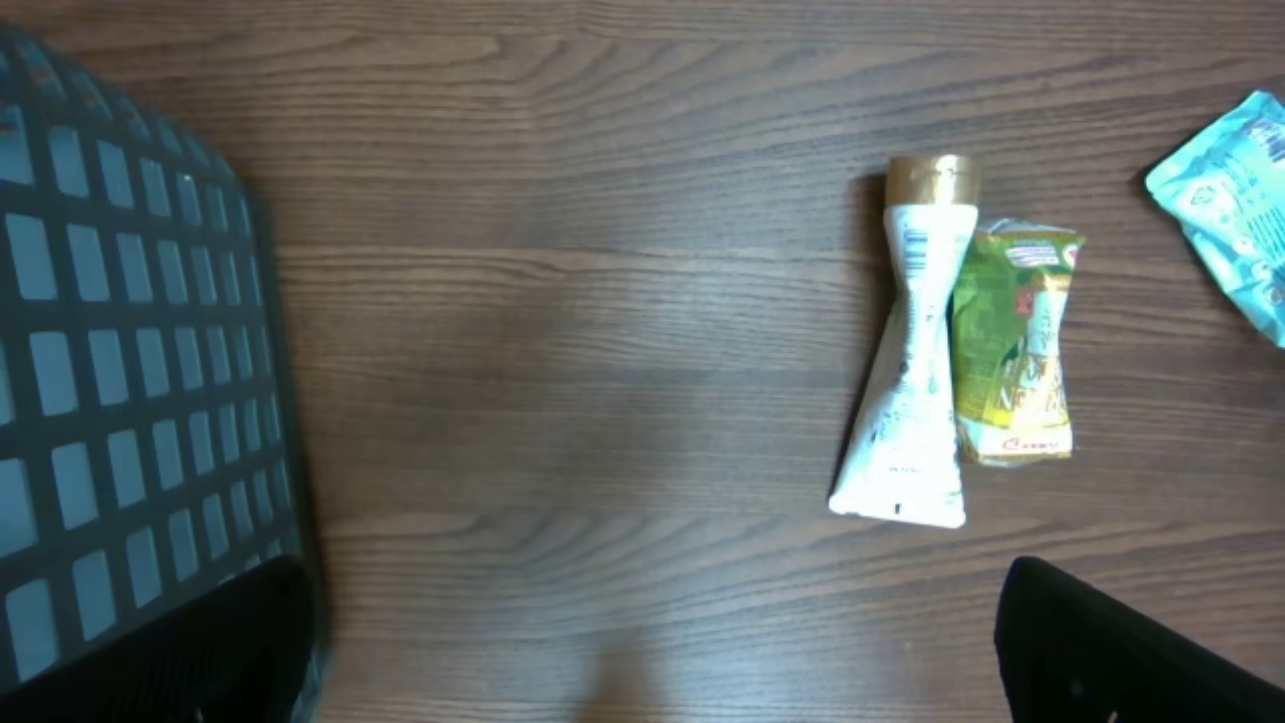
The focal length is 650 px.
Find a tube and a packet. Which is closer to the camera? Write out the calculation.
Tube: pixel (898, 472), depth ≈ 37.6 cm
Packet: pixel (1018, 262), depth ≈ 33.5 cm
Compare the depths: 33.5 < 37.6
Closer: packet
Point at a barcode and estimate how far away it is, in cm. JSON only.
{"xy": [916, 237], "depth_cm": 33.9}
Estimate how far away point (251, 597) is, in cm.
7.9
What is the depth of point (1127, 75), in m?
0.383
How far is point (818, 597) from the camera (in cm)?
40.8
